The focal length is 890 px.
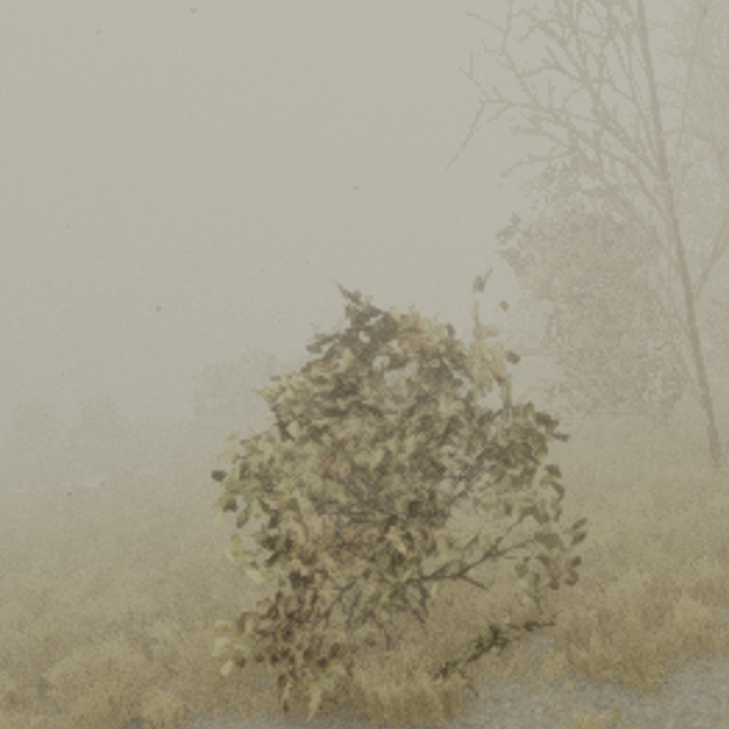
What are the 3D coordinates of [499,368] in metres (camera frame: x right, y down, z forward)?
(1.10, 0.07, 7.14)

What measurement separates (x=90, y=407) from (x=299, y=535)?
108ft

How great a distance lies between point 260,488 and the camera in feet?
23.0

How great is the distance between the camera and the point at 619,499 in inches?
464

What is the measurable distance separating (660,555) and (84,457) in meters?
28.2

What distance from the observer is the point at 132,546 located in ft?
48.6

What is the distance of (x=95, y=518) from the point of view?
17047 millimetres

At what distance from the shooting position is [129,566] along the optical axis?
13.3 meters

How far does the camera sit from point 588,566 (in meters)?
9.41

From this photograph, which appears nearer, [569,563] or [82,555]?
[569,563]

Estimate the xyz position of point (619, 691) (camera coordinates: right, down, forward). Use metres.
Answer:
(1.92, 2.48, 6.41)

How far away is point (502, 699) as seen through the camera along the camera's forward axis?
668cm

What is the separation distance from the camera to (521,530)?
11.2 meters

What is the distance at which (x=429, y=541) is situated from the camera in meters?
6.58

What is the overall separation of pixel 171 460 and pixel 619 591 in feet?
79.9

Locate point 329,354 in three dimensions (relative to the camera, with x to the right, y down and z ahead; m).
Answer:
(-0.30, -0.04, 8.08)

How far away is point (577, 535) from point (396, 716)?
218cm

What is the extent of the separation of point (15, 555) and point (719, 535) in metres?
11.4

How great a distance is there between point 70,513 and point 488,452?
14.0 metres
